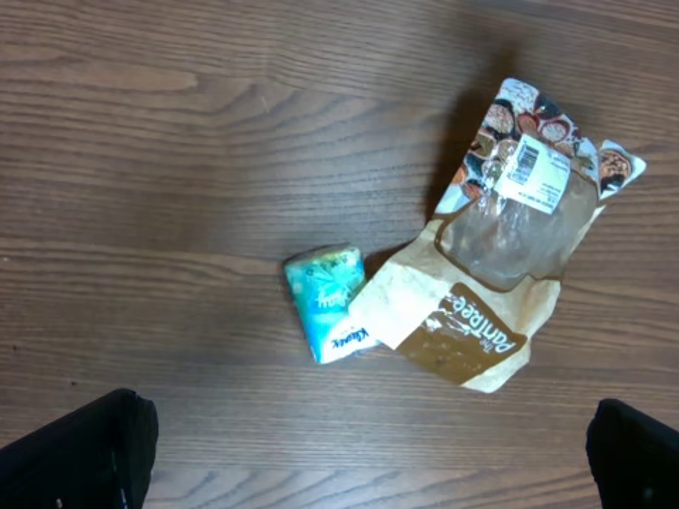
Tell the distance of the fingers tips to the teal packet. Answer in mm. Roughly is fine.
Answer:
217
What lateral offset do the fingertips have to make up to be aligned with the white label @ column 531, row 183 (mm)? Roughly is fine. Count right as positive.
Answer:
+104
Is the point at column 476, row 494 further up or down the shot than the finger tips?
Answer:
down
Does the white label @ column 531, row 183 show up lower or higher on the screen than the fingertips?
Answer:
higher
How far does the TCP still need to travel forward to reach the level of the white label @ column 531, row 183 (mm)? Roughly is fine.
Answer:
216
